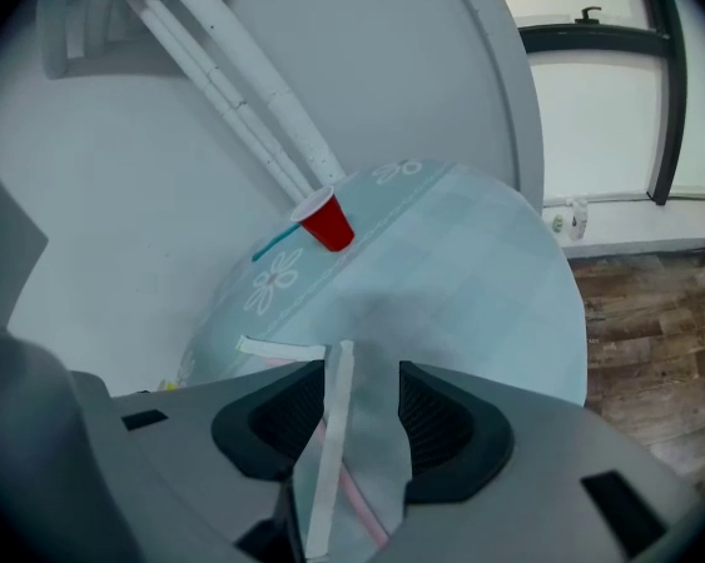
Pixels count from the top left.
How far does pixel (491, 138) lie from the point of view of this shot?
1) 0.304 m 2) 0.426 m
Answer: 2
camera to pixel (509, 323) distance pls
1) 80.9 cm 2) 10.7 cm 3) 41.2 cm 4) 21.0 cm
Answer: 2
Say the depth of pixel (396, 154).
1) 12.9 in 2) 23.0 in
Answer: 2
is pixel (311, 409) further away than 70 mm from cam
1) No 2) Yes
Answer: 2
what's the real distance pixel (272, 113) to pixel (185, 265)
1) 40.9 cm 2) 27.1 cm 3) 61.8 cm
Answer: 3
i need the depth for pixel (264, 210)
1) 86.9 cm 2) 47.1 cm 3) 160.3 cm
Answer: 1
